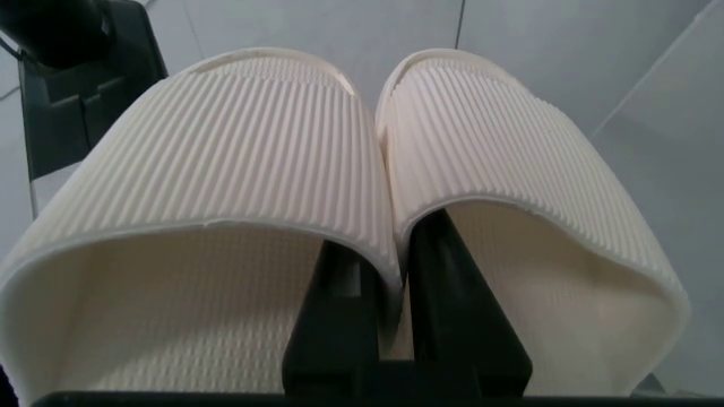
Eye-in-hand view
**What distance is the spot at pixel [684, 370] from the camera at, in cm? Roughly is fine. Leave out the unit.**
29

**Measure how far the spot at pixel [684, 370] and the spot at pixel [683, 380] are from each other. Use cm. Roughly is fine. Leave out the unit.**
1

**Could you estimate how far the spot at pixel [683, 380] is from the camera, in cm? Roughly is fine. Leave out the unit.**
29

